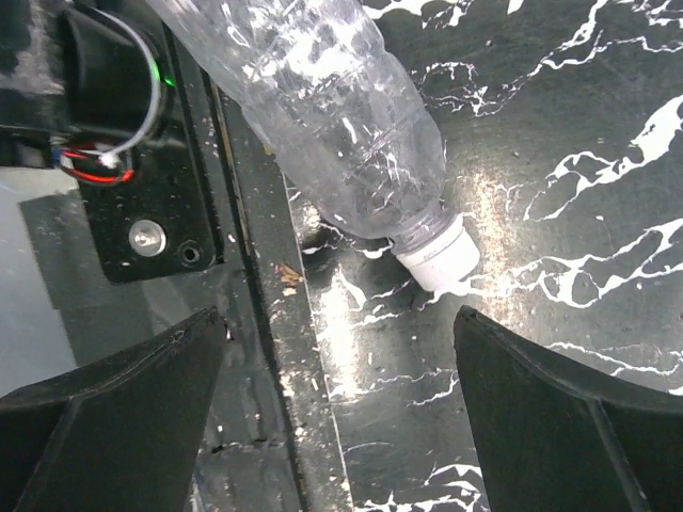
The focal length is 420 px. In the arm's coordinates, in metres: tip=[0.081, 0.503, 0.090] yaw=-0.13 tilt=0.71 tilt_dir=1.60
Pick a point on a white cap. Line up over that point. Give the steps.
White cap: pixel (444, 261)
Going straight down, the gripper lands at: (357, 276)
Error right in the picture: about 0.040 m
Error up in the picture: about 0.015 m
Picture right, in the arm's axes = (cos(yaw), sin(yaw)) = (cos(-0.13), sin(-0.13)) = (0.992, -0.130)
Picture up, in the arm's axes = (-sin(yaw), cos(yaw)) = (0.130, 0.992)
Move = error right * picture right + error up * picture up = 0.040 * (0.992, -0.130) + 0.015 * (0.130, 0.992) = (0.042, 0.010) m
Target = tip + move = (0.081, 0.503) + (0.042, 0.010) = (0.123, 0.513) m
Length of the move = sqrt(0.042^2 + 0.010^2) = 0.043 m
Already lined up (within 0.02 m)? 0.043 >= 0.02, so no
